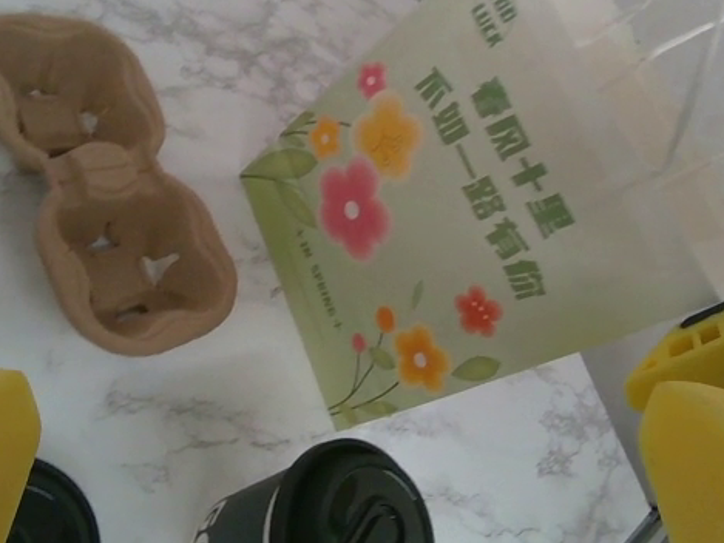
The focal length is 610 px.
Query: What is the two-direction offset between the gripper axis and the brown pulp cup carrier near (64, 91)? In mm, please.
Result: left by 183 millimetres, down by 48 millimetres
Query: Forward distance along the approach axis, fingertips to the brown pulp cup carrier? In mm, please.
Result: 310 millimetres
